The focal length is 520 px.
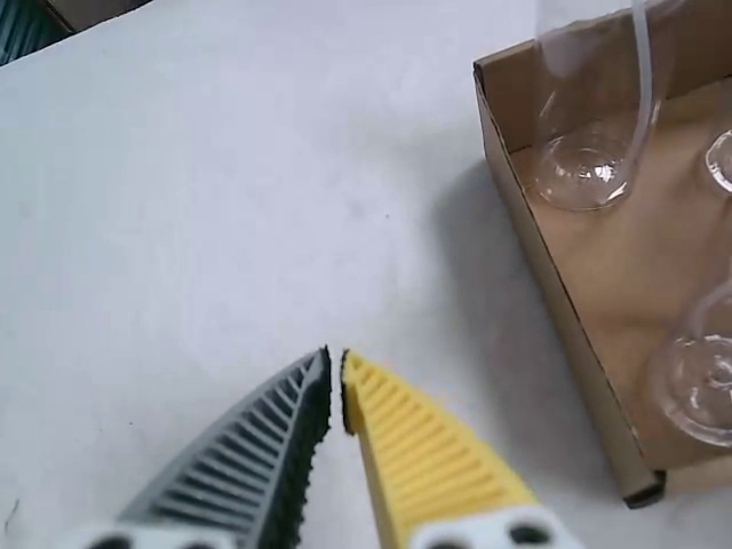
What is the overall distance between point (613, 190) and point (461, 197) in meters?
0.057

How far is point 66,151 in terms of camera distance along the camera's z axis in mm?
272

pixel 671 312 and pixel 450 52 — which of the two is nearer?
pixel 671 312

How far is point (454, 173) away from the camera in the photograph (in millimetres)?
224

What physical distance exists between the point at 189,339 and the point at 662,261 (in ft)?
0.613

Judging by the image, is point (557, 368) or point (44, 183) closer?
point (557, 368)

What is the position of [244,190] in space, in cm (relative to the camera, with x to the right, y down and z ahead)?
(-5.3, -3.6, 24.3)

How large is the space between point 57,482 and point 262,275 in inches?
4.44

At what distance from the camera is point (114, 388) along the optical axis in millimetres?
217

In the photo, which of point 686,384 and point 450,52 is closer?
point 686,384

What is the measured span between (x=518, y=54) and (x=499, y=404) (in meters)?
0.119

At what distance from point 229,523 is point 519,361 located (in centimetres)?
13.3

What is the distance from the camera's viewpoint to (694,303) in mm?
178

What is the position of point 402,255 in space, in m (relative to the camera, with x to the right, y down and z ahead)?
(0.019, -0.005, 0.216)

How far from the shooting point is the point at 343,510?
176 mm

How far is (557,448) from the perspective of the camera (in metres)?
0.176

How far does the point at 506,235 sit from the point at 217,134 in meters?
0.148

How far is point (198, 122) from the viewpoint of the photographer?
10.43 inches

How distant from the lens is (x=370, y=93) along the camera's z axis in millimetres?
251

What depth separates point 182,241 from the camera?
24.0cm

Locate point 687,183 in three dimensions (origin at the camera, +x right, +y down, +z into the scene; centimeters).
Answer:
(12.7, -3.2, 20.0)
